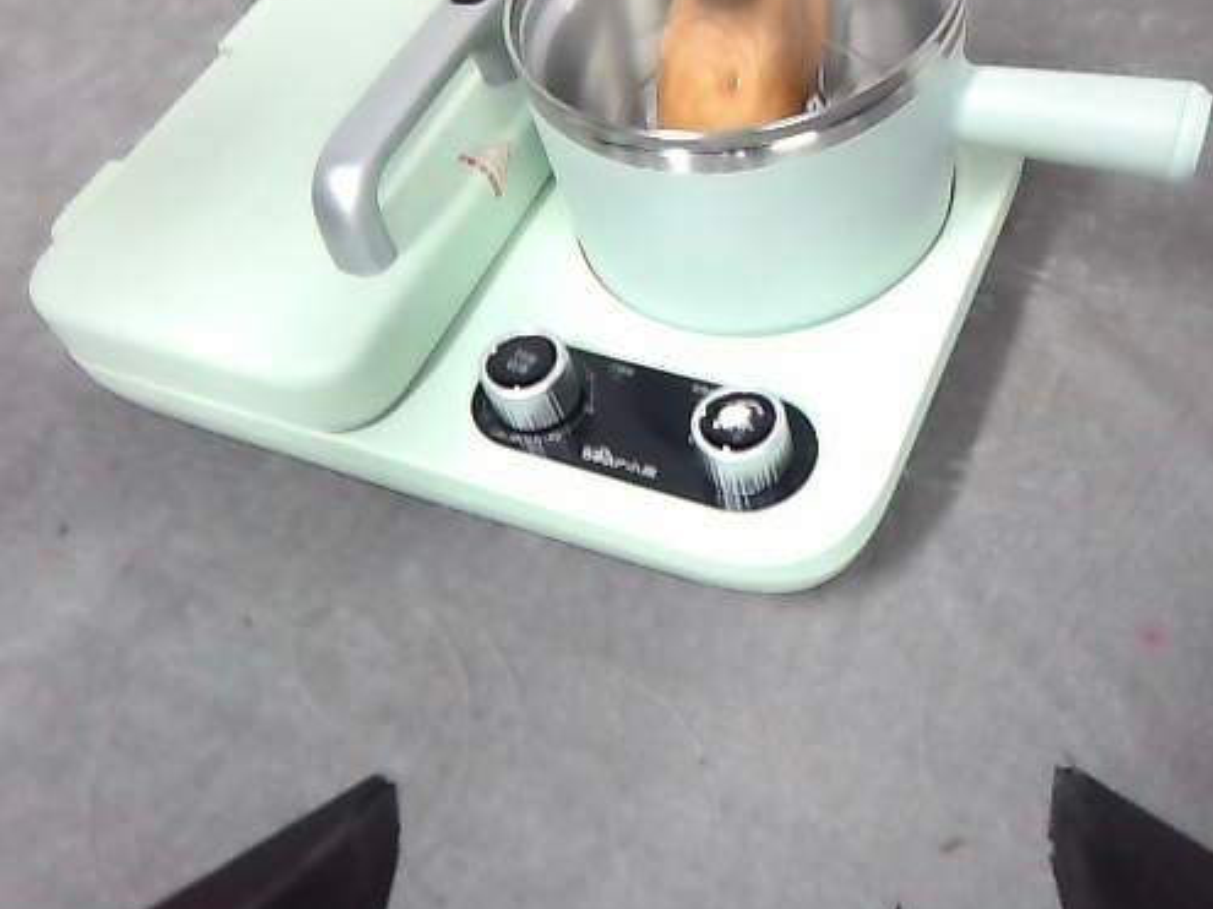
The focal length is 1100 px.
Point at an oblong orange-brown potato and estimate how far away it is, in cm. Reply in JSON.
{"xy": [733, 60], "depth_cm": 38.0}
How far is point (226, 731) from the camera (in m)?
0.427
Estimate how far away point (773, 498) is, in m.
0.377
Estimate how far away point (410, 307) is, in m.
0.413
